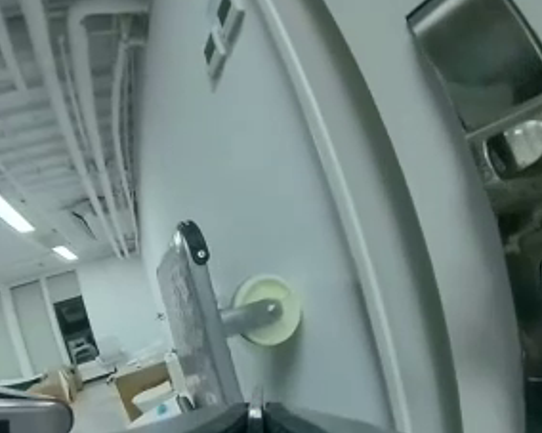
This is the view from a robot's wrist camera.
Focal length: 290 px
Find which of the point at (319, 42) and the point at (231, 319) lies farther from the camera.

the point at (231, 319)

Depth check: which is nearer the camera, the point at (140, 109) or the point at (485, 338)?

the point at (485, 338)

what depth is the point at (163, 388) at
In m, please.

2.334m

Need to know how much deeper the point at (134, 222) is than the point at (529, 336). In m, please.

3.555m

